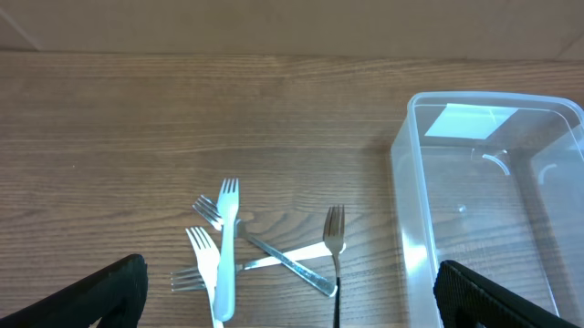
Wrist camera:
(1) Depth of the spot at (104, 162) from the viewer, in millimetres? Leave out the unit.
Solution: 385
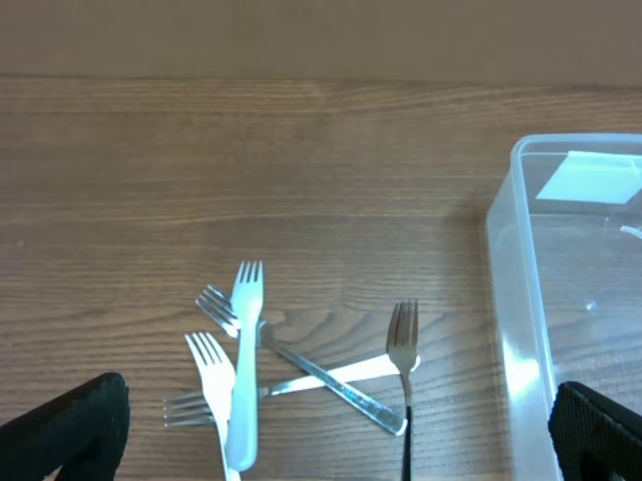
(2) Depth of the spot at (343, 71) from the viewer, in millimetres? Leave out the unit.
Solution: 458
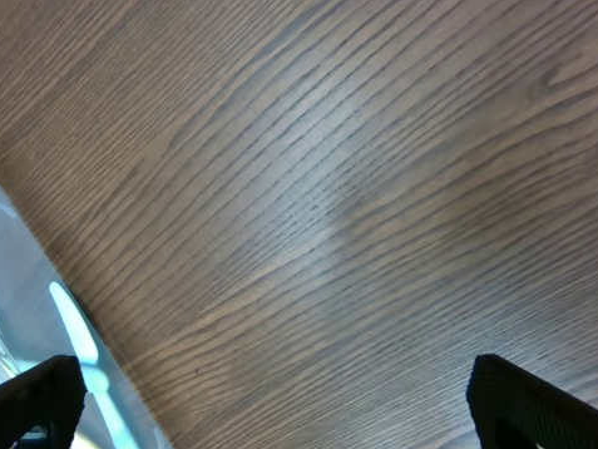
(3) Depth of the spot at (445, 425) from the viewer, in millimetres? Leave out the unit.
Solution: 285
